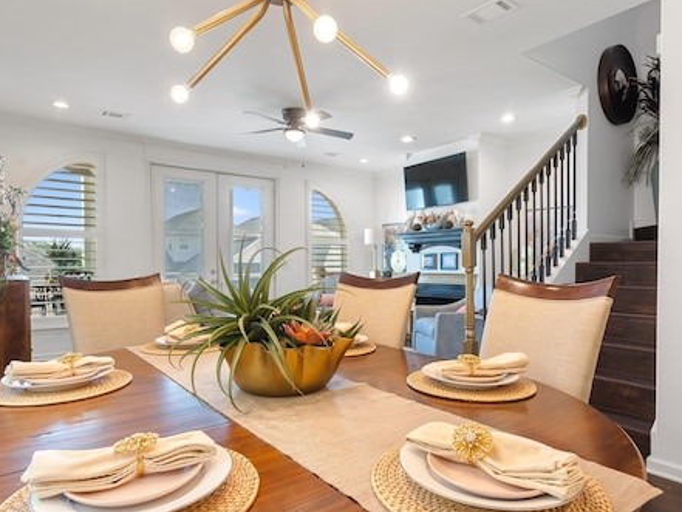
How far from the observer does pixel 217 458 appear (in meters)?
0.73

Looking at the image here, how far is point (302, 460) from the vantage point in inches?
30.5

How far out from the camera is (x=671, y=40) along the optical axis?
7.48 ft

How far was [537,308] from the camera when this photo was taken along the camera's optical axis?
4.96 ft

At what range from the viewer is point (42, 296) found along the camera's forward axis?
4998mm

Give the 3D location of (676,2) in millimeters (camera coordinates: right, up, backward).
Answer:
(1620, 1220, -2264)

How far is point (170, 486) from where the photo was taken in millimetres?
621

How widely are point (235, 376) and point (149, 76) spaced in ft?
11.3

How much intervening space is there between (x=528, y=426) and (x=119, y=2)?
122 inches

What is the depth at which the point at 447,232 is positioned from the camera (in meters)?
6.36

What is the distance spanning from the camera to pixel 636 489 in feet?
2.16

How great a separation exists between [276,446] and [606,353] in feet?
9.07

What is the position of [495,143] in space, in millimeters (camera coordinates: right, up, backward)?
(2059, 1493, -6187)

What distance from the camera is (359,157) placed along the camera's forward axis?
22.4 ft

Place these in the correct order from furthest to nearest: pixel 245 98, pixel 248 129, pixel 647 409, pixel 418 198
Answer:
pixel 418 198 → pixel 248 129 → pixel 245 98 → pixel 647 409

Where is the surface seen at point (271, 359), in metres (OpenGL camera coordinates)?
(-0.17, -0.25, -1.11)

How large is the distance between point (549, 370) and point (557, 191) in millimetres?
3225

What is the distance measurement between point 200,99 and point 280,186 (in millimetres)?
2501

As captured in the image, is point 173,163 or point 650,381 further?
point 173,163

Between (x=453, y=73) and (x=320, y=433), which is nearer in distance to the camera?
(x=320, y=433)

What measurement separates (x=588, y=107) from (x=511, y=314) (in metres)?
3.32

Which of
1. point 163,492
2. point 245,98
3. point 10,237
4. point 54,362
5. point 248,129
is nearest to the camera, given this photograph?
point 163,492

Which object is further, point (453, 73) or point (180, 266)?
point (180, 266)
